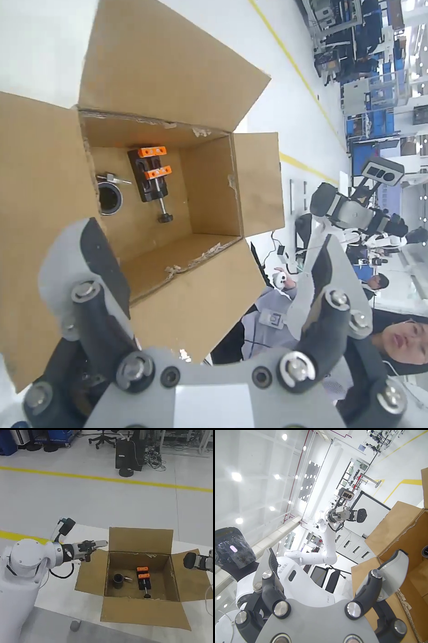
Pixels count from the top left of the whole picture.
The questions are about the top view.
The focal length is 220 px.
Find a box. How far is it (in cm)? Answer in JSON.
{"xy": [164, 60], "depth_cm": 23.2}
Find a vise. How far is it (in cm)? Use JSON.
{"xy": [151, 179], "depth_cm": 45.2}
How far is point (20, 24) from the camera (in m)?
0.28
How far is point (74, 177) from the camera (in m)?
0.21
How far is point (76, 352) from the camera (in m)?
0.07
